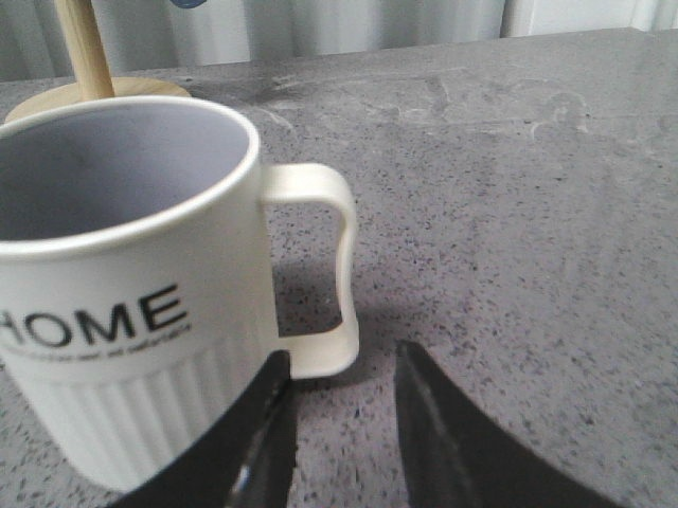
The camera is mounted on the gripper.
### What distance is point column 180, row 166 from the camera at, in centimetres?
17.2

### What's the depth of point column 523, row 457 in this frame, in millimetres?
71

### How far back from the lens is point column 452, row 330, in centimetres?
21.2

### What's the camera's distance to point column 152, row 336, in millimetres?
121

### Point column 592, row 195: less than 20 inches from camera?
Yes

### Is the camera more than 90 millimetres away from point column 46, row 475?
Yes

